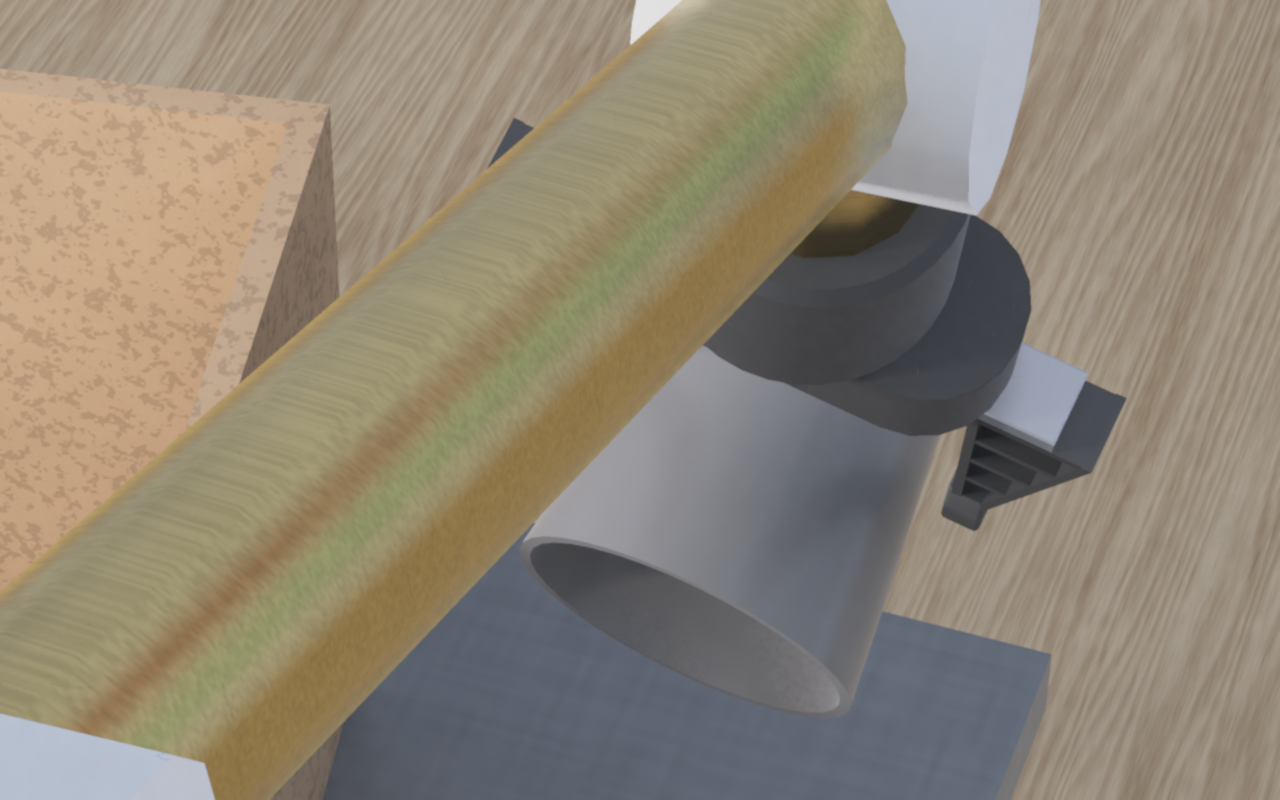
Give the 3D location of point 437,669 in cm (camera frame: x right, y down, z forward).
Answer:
(-6.1, 8.1, 135.1)

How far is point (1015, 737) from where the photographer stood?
1.335 m

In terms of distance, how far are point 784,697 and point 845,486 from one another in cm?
7.6

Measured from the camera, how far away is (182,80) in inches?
115.85

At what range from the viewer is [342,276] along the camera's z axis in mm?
2805

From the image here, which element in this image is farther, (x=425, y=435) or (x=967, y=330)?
(x=967, y=330)

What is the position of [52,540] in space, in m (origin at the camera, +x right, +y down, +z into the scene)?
(-0.172, 0.041, 1.317)

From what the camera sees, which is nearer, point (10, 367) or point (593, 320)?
point (593, 320)

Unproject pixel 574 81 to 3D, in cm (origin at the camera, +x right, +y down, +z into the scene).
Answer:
(-4.3, -20.8, 294.6)

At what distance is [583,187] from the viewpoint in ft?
2.432

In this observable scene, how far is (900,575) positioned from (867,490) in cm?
152.4

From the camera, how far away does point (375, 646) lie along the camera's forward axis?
65.0cm

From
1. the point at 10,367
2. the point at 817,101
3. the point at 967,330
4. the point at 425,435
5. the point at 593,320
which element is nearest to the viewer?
the point at 425,435

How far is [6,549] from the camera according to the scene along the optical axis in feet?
4.340

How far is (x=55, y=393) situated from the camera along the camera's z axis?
1.275m

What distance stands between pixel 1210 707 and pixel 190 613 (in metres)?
1.976

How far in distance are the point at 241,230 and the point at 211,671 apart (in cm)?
61.7

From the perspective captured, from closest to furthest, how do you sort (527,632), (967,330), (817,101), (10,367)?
1. (817,101)
2. (967,330)
3. (10,367)
4. (527,632)

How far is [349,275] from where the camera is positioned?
280.6cm

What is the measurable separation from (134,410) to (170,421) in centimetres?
1.1

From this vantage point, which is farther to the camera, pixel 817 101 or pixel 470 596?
pixel 470 596

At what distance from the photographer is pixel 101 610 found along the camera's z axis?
0.608m

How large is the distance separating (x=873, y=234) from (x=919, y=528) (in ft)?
5.673
